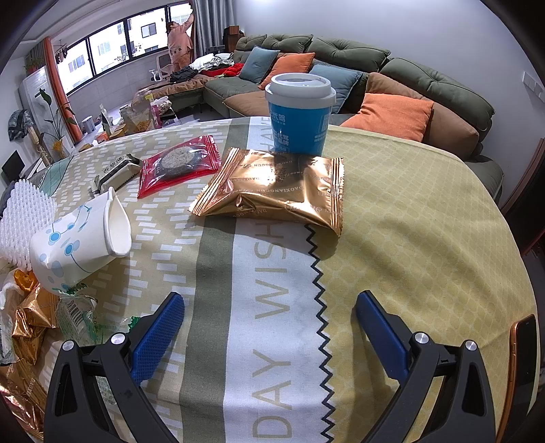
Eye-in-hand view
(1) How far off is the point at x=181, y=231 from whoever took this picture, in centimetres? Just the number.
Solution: 13.8
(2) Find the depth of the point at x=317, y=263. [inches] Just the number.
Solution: 4.9
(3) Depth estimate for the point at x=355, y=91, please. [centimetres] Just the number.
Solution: 94.5
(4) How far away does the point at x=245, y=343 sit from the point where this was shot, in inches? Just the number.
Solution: 3.8
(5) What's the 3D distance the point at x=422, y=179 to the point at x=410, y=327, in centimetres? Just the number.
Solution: 16.1
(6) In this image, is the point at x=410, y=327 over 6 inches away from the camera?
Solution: no
